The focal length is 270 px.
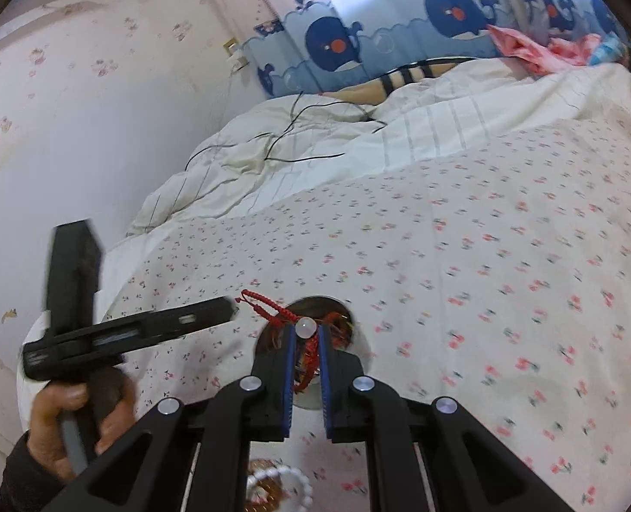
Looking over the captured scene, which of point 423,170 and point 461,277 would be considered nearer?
point 461,277

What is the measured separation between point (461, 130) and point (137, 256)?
0.755 m

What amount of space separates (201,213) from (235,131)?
0.337 meters

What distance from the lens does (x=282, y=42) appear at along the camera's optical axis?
748mm

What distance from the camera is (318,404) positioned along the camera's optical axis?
0.200 meters

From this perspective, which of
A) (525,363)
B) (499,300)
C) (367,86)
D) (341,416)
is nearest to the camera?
(341,416)

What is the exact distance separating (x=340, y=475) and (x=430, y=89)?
33.38 inches

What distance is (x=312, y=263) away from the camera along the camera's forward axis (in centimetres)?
36.9

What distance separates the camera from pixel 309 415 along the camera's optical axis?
0.665ft

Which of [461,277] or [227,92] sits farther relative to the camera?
[227,92]

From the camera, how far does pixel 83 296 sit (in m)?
0.133

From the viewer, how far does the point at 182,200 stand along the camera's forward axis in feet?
2.322

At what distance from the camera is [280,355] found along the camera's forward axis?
0.093 meters

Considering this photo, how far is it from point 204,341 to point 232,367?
3.35 inches

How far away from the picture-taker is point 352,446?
0.165m

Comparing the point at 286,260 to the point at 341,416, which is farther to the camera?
the point at 286,260

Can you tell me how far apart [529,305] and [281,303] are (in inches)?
11.01

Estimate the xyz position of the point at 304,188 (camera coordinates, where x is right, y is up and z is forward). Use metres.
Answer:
(-0.023, 0.147, 0.567)

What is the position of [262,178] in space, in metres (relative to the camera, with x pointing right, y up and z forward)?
(-0.159, 0.237, 0.772)

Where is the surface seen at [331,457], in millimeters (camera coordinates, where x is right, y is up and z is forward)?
(14, -156, 164)

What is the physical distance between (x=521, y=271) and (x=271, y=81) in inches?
41.52

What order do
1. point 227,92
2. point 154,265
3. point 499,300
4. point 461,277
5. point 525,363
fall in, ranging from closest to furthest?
point 525,363 < point 499,300 < point 461,277 < point 154,265 < point 227,92

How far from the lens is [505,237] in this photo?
229mm
